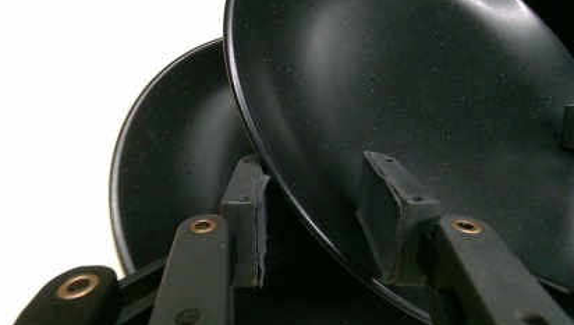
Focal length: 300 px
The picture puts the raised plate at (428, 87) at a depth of 15.4cm.
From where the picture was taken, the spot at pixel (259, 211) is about 7.7cm away.
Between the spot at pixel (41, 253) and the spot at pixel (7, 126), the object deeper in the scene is the spot at pixel (7, 126).
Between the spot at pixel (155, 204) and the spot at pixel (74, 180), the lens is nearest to the spot at pixel (155, 204).
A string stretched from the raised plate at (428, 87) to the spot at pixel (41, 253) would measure 20.2cm.
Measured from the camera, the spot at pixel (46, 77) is 18.4cm away.
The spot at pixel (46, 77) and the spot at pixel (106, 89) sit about 3.4cm from each other.
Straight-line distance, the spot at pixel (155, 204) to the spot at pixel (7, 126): 10.6cm.
